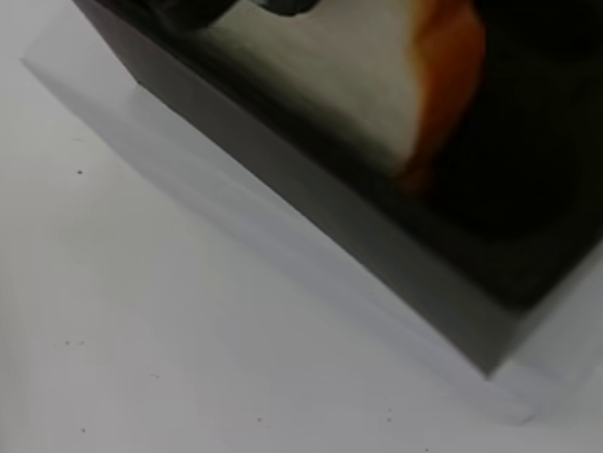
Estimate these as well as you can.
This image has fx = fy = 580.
**Question:** Tell me the distance from the viewpoint to the spot at x=340, y=324. Give it in centimetres.
**Answer:** 30.7

**Question:** Tell me the distance from the viewpoint to the spot at x=54, y=274. Give it in centimetres.
**Answer:** 36.0

**Question:** Tell me the distance from the viewpoint to the spot at x=74, y=228. Give it in centimetres.
**Answer:** 37.1

**Question:** Tell me the distance from the viewpoint to the spot at x=74, y=257. Give it in centimetres.
**Answer:** 36.2

**Question:** Tell me the distance from the viewpoint to the spot at x=99, y=159. Give it in centimetres.
**Answer:** 38.8

